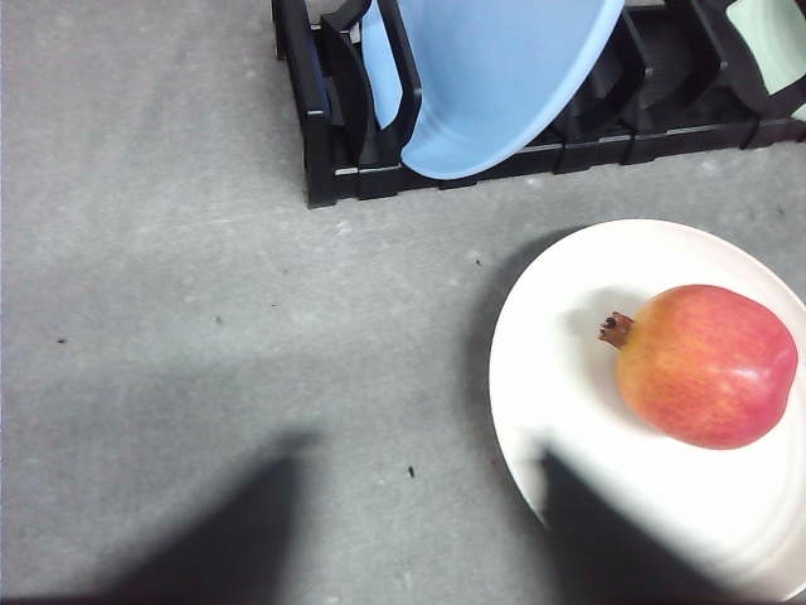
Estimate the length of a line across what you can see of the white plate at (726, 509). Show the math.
True size: about 17.1 cm
Opposite edges: (647, 221), (647, 532)
Apparent size = 532 - 221 = 311 px
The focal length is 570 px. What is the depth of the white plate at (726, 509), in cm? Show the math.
Depth = focal length * true size / apparent size = 570 * 17.1 / 311 = 31.3 cm
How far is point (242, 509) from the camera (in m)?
0.088
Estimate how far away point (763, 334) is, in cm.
25.1
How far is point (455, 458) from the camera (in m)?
0.290
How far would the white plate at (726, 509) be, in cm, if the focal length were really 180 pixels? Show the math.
Depth = focal length * true size / apparent size = 180 * 17.1 / 311 = 9.9 cm
